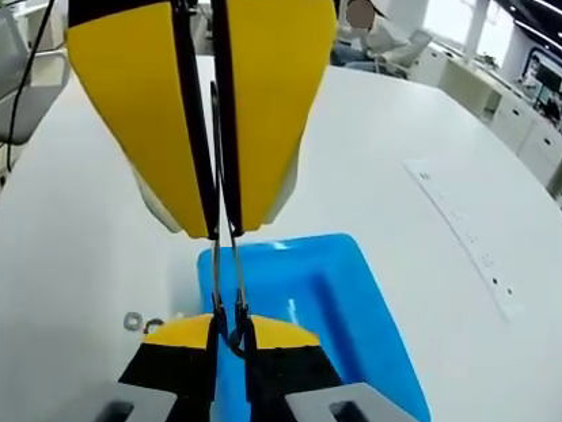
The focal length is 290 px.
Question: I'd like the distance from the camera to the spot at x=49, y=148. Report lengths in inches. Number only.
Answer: 11.4

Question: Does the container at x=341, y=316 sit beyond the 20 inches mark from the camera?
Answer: no

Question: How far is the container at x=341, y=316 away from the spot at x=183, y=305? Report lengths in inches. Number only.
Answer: 5.0

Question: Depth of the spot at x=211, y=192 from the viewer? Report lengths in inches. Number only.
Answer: 2.4

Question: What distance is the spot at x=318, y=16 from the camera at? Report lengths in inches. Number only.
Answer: 1.7

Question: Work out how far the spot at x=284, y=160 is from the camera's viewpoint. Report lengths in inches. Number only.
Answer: 2.2

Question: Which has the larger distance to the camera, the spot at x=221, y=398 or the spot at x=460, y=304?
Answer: spot at x=460, y=304

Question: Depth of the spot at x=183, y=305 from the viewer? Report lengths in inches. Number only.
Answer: 8.2

